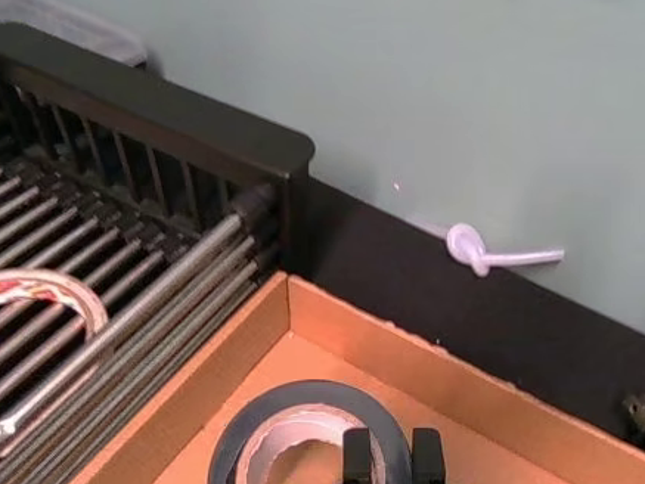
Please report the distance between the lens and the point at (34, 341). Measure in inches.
11.2 inches.
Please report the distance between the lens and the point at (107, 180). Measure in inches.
13.4 inches.
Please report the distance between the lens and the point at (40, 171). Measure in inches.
14.4 inches.
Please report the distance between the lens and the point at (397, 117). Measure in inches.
12.9 inches.
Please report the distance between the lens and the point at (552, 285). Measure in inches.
12.7 inches.
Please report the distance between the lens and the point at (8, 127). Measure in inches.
14.1 inches.
